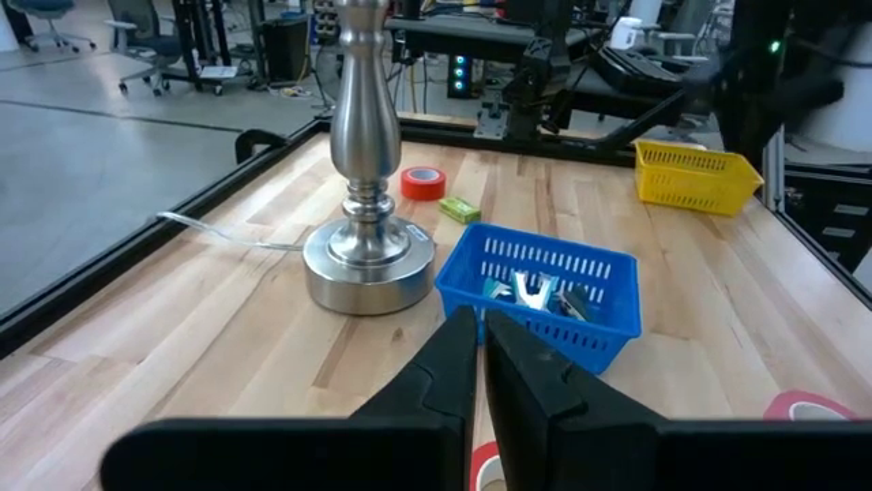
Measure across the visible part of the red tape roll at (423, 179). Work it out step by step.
Physical size ≈ 5.9 cm
Opposite edges: (401, 183), (444, 183)
Size in pixels = 444 − 401 = 43 px
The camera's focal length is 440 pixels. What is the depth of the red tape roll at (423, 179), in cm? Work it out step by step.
Depth = focal length × physical size / size in pixels = 440 × 5.9 / 43 = 60.4 cm
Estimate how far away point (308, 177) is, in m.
0.62
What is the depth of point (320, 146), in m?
0.72
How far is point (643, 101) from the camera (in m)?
1.00
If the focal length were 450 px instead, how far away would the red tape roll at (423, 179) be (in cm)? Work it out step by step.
Depth = focal length × physical size / size in pixels = 450 × 5.9 / 43 = 61.7 cm
